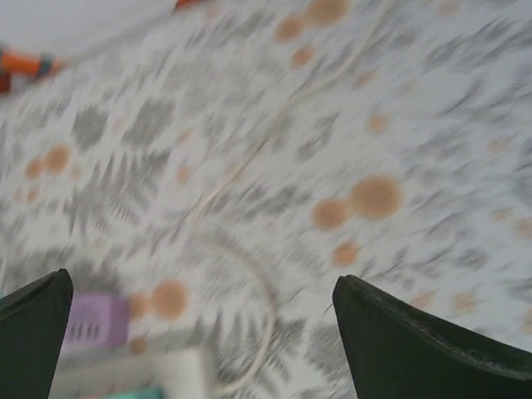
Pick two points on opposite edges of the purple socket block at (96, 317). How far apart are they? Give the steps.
Physical size ≈ 5.1 cm
Edges: (95, 346), (98, 293)
Size in the image = sqrt((98 - 95)^2 + (346 - 293)^2) = 53 px
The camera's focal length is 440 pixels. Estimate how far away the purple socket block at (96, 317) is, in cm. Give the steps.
Depth = focal length * physical size / size in the image = 440 * 5.1 / 53 = 42.3 cm
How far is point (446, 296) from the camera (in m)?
0.33
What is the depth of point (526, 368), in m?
0.07
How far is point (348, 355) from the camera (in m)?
0.13
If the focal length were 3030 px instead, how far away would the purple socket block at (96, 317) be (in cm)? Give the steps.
Depth = focal length * physical size / size in the image = 3030 * 5.1 / 53 = 291.6 cm
